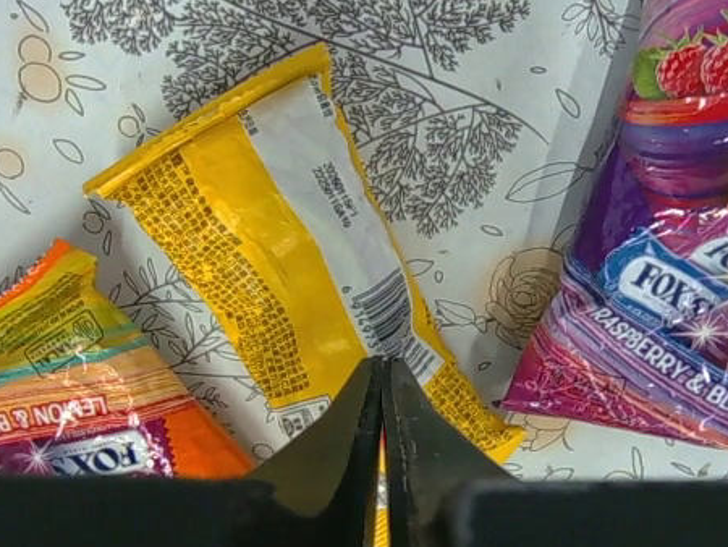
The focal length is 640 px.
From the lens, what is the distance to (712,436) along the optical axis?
15.7cm

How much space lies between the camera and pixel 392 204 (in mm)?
169

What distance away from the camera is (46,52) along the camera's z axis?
0.16 m

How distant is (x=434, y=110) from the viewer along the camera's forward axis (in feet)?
0.53

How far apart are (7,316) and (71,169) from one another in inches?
1.64

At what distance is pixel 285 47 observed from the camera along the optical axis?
0.16 meters

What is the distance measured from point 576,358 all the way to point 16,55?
0.525 feet

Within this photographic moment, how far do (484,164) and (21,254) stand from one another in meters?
0.13

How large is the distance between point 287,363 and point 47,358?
0.196 ft

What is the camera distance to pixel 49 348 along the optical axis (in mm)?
159

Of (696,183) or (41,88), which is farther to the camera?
(41,88)

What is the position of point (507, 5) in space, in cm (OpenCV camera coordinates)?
(3.5, -6.5, 15.3)

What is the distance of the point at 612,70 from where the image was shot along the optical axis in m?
0.16

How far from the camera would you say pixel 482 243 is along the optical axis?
0.17 metres

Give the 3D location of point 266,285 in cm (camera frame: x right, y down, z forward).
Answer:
(-2.4, 0.3, 15.7)

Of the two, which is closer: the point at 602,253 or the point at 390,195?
the point at 602,253

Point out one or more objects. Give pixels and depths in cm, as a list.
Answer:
- yellow bar (267, 269): 15.5 cm
